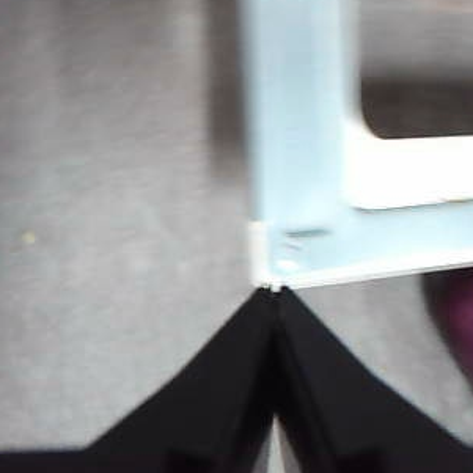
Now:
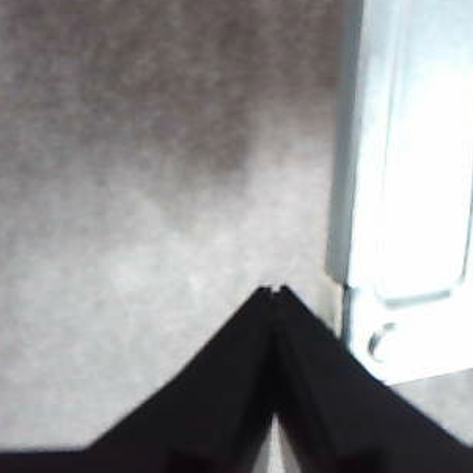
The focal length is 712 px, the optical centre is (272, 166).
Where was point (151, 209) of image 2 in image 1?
[151, 214]
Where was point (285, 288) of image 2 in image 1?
on the gripper
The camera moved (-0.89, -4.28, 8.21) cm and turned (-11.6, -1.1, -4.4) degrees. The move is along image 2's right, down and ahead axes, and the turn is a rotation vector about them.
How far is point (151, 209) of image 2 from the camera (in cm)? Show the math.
In image 1: (151, 214)
Lens distortion: small
With the camera's turn undone = (151, 214) rotated by (11.6, 1.1, 4.4) degrees = (166, 60)
Disparity in y = 60 - 209 = -149 px
Pixels from centre = 60 - 166 = -106 px
Depth = (focal length × move down - pixels from centre × move ahead) / disparity = (712 × (-4.28) - (-106) × 8.21) / (-149) = (-3047.36 - (-870.26)) / (-149) = -2177.1 / (-149) = 14.6 cm
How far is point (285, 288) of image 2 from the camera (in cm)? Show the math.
In image 1: it moves with the camera, so can't triangulate
Depth by eye ≈ 12.8 cm
